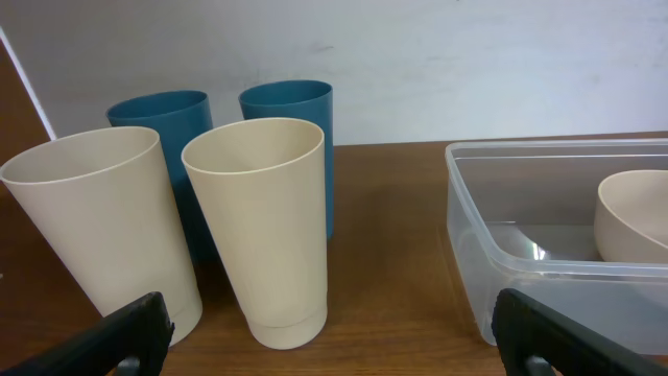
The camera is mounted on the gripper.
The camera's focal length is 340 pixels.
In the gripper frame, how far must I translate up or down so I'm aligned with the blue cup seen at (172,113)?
up by 0.5 cm
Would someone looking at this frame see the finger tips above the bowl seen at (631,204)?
no
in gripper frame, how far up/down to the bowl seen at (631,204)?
down by 9.2 cm
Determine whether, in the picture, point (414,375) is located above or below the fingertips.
below
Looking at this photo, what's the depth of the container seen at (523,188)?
36.7 cm
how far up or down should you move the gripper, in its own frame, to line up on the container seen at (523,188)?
down by 8.9 cm
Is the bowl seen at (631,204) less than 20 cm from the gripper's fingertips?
no
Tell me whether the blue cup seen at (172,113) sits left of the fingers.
yes
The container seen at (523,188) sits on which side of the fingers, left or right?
right
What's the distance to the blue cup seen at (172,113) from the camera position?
28.2 cm
